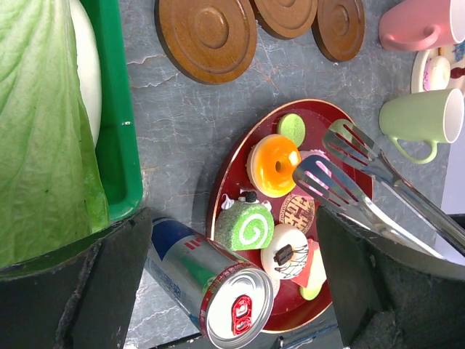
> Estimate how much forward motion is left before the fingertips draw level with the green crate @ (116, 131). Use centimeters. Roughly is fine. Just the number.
6
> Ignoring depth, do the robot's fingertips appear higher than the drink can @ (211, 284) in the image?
Yes.
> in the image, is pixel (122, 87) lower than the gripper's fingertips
No.
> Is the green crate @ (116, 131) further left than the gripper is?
Yes.
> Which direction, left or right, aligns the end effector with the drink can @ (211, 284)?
left
